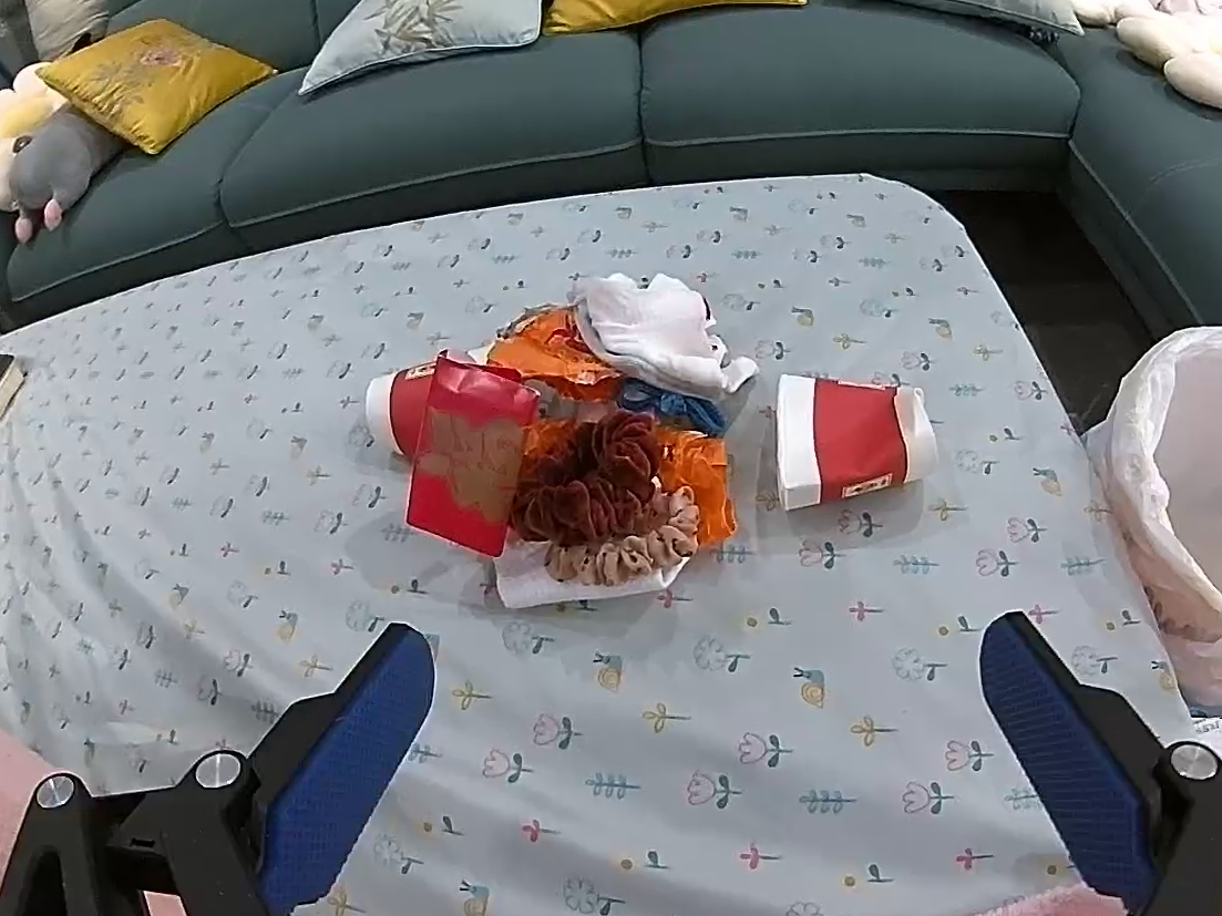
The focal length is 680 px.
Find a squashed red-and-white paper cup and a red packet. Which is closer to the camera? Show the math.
Squashed red-and-white paper cup: pixel (850, 442), depth ≈ 36.5 cm
Red packet: pixel (464, 453), depth ≈ 31.8 cm
Compare the depths: 31.8 < 36.5
Closer: red packet
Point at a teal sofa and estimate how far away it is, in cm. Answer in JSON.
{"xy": [656, 82], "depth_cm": 90.3}
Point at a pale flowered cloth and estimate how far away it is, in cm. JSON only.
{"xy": [645, 758], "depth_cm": 29.2}
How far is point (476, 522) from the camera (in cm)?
32.7
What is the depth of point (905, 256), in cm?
51.5
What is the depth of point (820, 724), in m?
0.299
